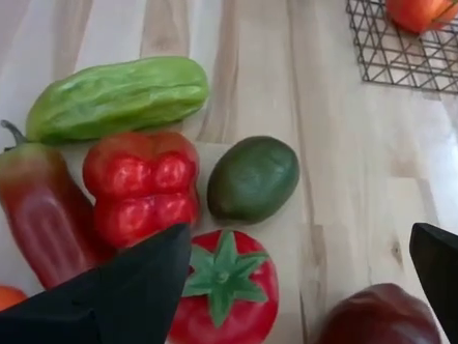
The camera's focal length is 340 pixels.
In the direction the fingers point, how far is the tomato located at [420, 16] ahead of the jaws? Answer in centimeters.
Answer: 30.5
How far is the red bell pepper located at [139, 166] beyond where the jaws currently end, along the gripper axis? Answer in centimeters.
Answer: 6.2
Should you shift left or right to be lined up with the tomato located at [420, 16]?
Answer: right
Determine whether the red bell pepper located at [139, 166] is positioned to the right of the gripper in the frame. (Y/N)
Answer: N.
